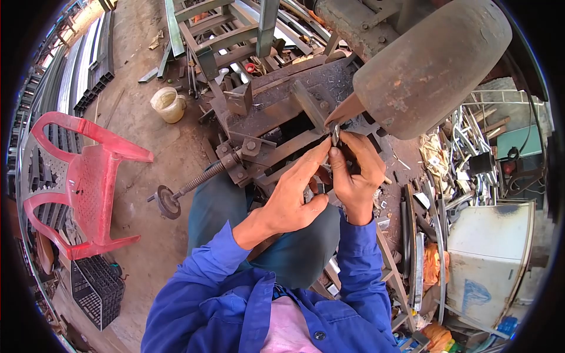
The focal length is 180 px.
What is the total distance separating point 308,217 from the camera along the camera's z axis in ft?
0.796

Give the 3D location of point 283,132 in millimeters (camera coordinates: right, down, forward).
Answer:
(-2, -166, 651)

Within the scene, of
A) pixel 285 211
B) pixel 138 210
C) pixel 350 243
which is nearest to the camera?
pixel 285 211

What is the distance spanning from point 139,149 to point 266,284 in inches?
31.82

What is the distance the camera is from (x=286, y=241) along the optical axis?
19.65 inches

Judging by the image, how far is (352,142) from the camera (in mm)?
222

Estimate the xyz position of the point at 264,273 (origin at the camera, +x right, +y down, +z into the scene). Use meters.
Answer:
(-0.046, 0.224, 0.377)

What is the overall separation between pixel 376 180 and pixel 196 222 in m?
0.445

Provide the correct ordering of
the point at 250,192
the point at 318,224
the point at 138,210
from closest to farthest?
the point at 318,224 < the point at 250,192 < the point at 138,210

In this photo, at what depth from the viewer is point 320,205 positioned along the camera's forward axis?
24.9 centimetres

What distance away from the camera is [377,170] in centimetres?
21.3

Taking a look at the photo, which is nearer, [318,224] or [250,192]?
[318,224]

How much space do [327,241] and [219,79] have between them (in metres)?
0.908

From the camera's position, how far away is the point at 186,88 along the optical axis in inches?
31.19

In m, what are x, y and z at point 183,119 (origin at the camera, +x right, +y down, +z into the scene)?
(-0.518, -0.300, 0.793)

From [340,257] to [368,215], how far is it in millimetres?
123

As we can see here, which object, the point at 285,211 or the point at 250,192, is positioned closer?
the point at 285,211

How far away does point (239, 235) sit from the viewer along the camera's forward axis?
289 mm

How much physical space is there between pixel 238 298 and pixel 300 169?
0.706 feet

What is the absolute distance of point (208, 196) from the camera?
460mm

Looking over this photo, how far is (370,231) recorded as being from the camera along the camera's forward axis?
0.283 m

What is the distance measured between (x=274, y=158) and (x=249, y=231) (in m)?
0.238

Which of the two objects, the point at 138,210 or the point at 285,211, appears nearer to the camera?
the point at 285,211
